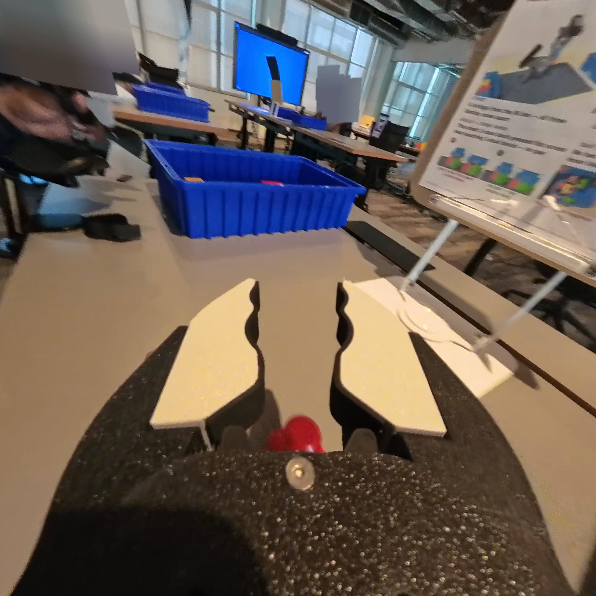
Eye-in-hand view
Which is nearer to us in this shot, the black strap at x=111, y=227 or the red block at x=296, y=435?
the red block
Depth of the spot at pixel x=183, y=430 from the viewer? Give it in cm.
6.1 cm
In this picture, how far from the camera is the spot at pixel x=137, y=352? Give it in cm.
25.4 cm
What is the distance between the camera and the spot at pixel x=408, y=425? Give it in cm.
6.4 cm
distance camera the spot at pixel x=193, y=179
Give it in cm.
58.7 cm
Estimate the camera's range to the spot at pixel x=494, y=40. Give it in cm.
30.1 cm
